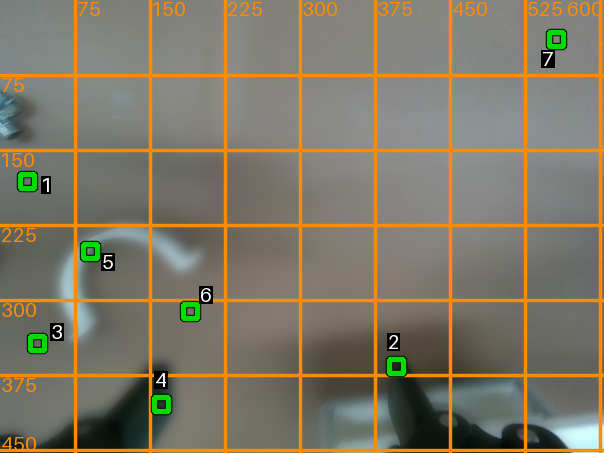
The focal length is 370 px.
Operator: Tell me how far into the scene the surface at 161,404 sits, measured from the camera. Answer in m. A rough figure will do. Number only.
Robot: 0.14
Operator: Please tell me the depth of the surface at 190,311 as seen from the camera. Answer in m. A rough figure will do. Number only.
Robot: 0.48
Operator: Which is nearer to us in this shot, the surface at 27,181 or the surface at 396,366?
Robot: surface at 396,366
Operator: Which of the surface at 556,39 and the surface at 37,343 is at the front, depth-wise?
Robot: surface at 556,39
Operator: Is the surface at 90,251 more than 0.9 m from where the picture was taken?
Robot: No
